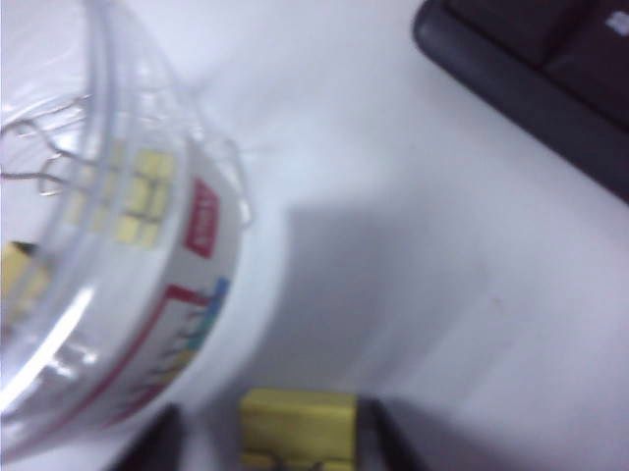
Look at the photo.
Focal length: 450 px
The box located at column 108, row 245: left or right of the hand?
Left
